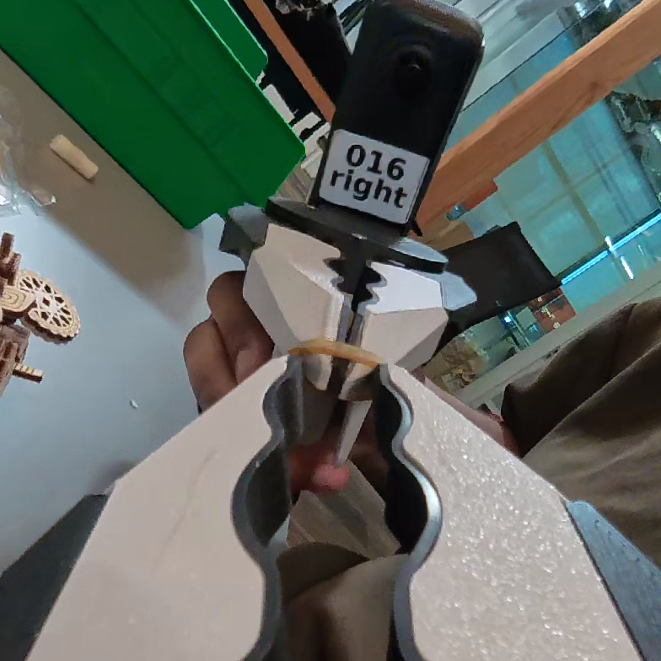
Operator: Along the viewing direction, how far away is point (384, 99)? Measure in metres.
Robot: 0.27 metres.
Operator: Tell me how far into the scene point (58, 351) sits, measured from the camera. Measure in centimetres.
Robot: 27 centimetres.
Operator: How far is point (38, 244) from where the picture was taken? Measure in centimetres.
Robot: 31 centimetres.
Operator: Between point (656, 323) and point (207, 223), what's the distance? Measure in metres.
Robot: 0.33 metres.
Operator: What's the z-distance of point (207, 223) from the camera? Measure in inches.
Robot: 22 inches.
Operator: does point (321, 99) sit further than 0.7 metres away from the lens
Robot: Yes.
